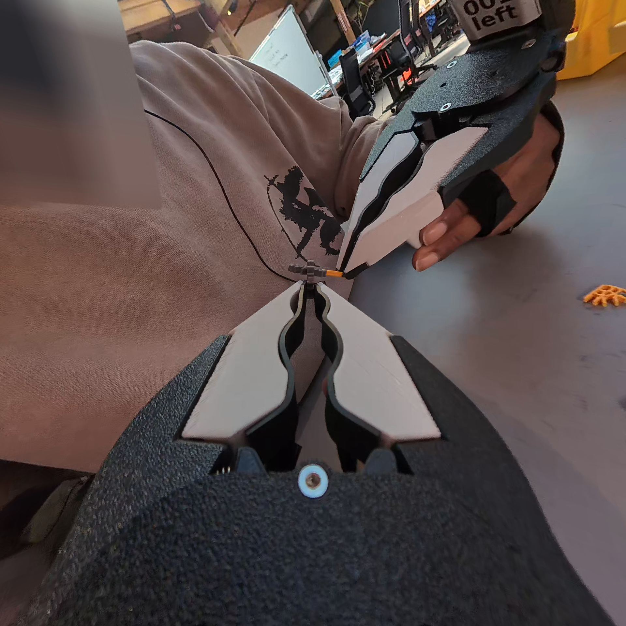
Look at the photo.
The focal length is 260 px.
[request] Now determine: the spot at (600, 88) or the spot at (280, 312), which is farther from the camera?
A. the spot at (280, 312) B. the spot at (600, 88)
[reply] B.
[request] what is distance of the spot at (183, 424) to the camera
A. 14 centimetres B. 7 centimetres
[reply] B.
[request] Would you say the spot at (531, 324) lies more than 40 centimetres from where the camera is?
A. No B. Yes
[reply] A.
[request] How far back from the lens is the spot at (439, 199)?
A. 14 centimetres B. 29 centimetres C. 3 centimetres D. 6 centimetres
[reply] A.
